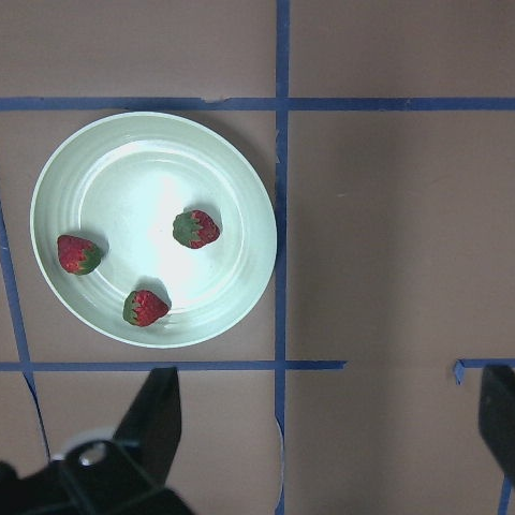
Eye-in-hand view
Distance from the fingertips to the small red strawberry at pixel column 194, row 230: 26.3 cm.
